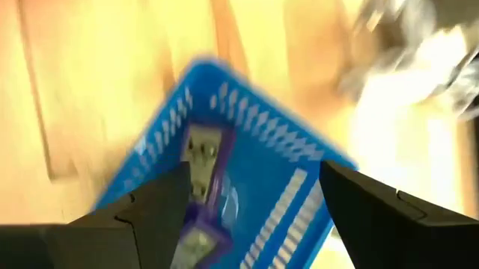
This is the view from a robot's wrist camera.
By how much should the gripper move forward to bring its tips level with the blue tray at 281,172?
6.5cm
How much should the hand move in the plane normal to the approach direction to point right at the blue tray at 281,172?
2.2cm to the right; 3.7cm down
